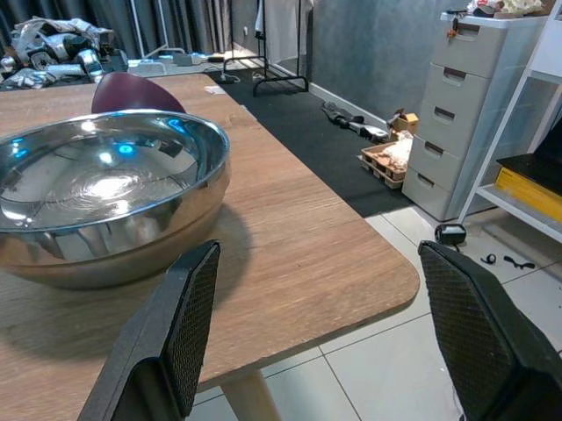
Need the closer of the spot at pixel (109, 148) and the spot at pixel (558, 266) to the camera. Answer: the spot at pixel (109, 148)
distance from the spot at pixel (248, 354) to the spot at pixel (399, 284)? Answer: 10.5 cm
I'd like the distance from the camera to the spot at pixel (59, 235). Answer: 16.2 cm
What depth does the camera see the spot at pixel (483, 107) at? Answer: 114.0 cm
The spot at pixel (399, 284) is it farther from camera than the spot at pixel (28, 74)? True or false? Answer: false
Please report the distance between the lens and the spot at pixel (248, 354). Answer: 17.9 cm
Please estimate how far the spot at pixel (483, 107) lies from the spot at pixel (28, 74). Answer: 173.1 cm
